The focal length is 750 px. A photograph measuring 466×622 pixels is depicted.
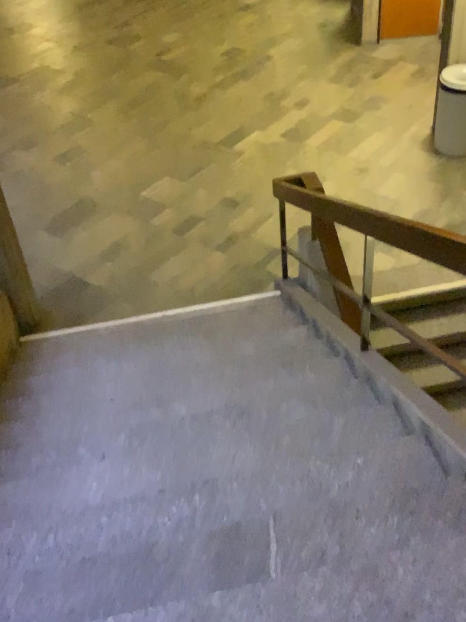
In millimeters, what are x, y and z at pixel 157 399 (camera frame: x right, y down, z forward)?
(-377, 445, 3764)

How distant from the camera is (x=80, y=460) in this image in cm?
324

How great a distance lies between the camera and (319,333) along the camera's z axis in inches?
174

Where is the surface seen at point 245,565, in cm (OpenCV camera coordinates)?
(4, 79, 232)

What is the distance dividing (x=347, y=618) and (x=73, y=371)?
274 cm

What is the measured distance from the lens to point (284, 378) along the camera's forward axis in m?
3.79

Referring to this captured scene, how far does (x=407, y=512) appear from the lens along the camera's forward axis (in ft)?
8.06

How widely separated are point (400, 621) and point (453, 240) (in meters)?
1.20

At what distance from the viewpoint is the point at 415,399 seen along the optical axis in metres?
3.01

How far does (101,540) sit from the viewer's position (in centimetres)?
258

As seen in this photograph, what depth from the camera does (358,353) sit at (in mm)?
3923

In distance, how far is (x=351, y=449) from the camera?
9.63 ft

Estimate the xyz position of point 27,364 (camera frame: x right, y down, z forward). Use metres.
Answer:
(-1.26, 0.33, 4.65)

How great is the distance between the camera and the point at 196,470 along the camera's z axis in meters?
2.97
